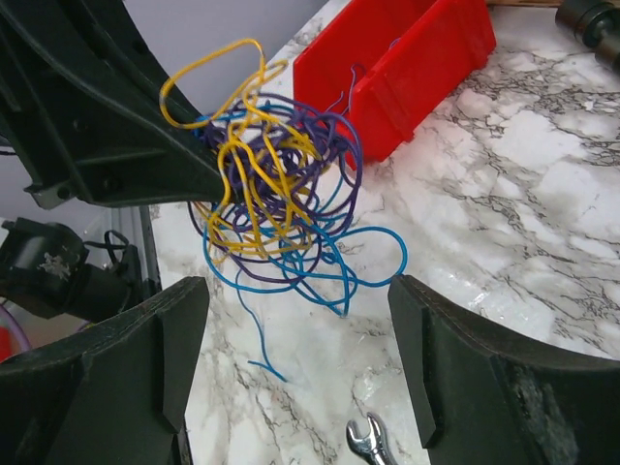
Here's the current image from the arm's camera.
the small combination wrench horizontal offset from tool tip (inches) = right: 1.6
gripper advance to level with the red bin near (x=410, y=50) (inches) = 8.3
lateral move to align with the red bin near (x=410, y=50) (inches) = right: 3.2
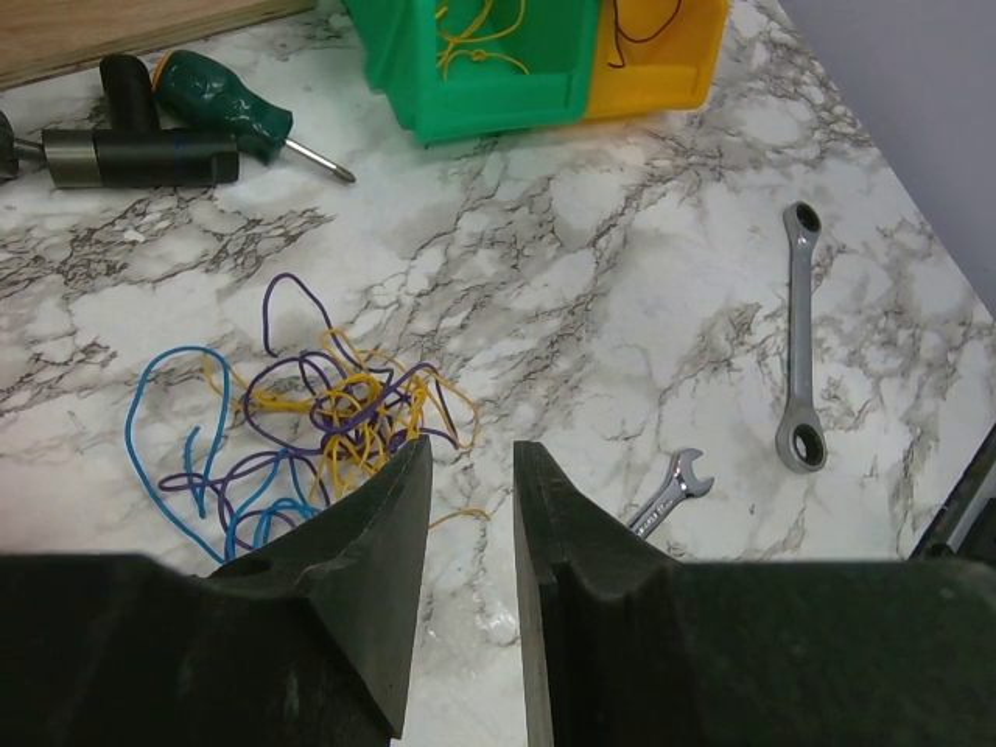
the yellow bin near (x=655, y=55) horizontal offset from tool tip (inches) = right: 4.8
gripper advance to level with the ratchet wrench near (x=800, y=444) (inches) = 5.8
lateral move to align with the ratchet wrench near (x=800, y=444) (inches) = right: 8.2
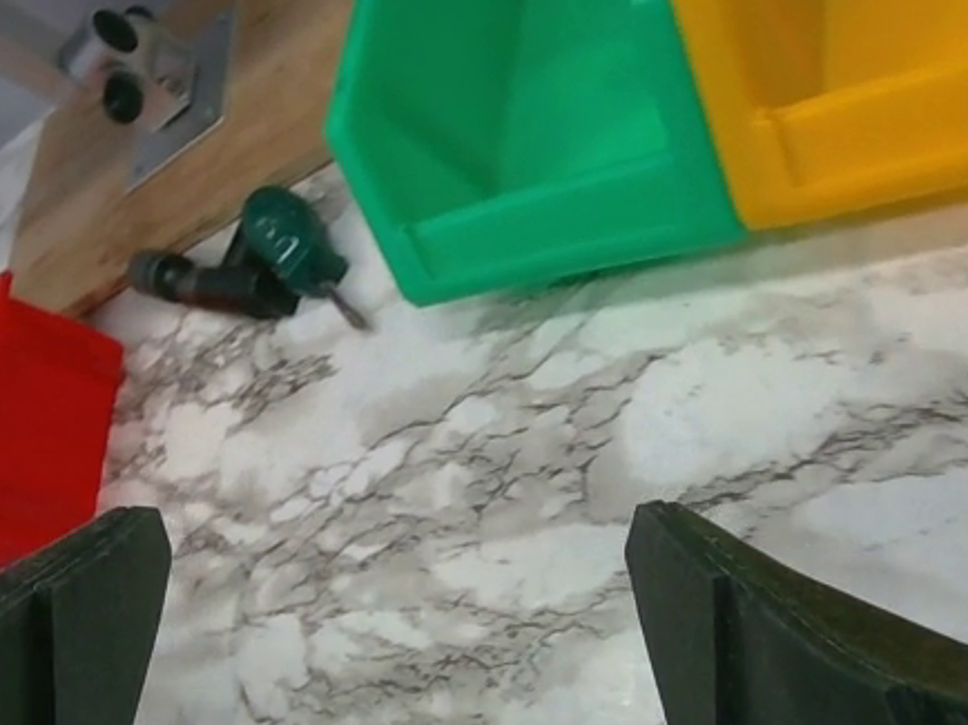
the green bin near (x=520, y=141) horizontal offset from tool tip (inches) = right: 1.7
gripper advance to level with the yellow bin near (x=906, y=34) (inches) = 6.0
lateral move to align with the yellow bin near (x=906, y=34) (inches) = right: 5.5
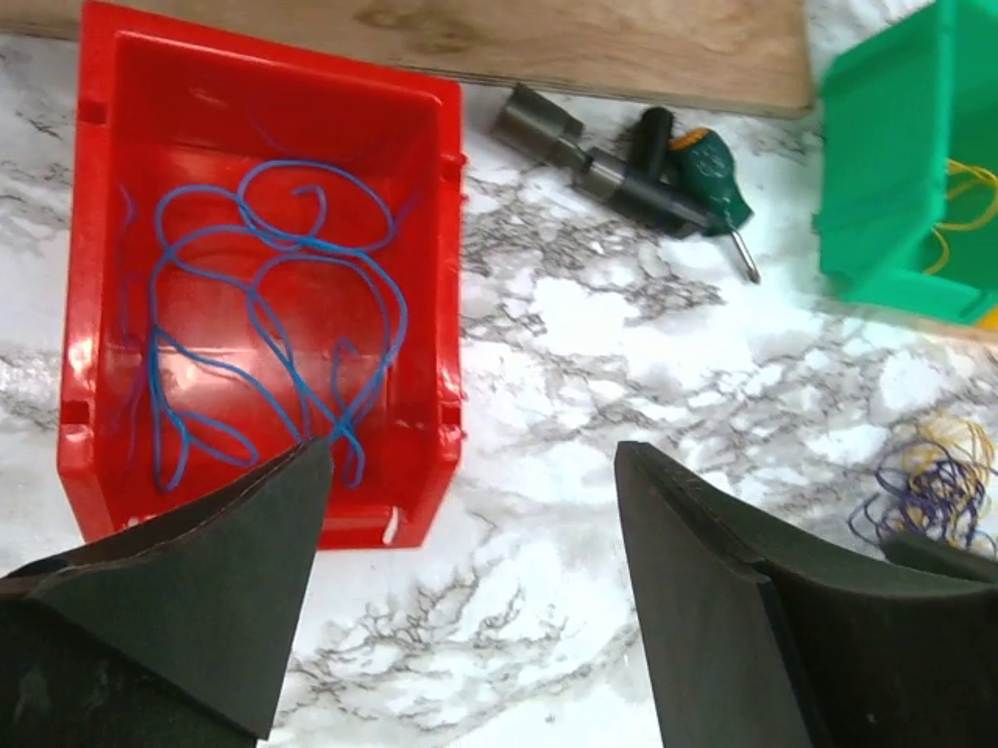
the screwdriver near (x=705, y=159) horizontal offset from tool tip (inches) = right: 4.6
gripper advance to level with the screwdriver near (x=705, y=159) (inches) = 8.7
